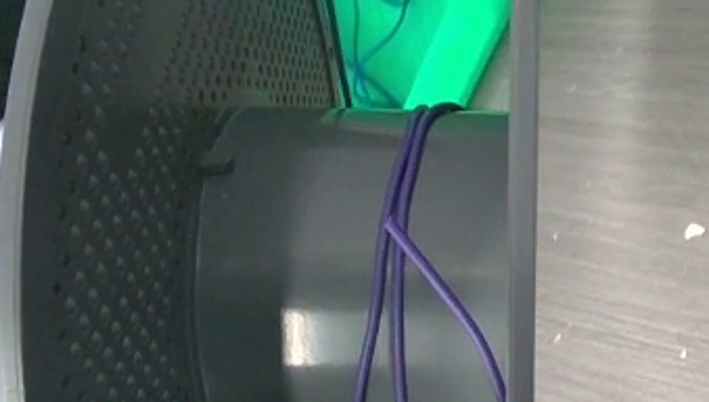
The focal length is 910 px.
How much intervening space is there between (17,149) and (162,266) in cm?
3.7

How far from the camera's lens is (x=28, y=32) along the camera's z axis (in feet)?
0.433

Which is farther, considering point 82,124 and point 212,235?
point 212,235

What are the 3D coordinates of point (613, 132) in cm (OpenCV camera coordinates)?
(13.1, -3.5, 44.9)

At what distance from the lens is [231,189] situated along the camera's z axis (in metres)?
0.176

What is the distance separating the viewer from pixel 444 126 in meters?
0.184

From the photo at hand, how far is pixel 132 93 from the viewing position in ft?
0.503

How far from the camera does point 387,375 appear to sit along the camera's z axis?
0.558 feet

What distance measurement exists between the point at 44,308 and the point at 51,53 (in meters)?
0.034

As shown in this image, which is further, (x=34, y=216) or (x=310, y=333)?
(x=310, y=333)

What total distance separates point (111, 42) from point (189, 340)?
2.02 inches

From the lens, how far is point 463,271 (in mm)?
166

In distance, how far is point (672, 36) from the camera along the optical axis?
42.0 centimetres

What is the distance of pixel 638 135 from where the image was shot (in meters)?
0.438

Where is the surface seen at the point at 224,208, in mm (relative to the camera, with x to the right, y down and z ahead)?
(-22, 2, 175)

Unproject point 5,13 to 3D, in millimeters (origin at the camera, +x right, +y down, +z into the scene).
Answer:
(-112, -60, 340)

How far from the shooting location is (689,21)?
412mm

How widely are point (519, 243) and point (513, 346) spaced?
0.013 m

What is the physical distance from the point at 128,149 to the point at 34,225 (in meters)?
0.026

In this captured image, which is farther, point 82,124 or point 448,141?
point 448,141

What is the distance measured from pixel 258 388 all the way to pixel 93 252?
0.046 m
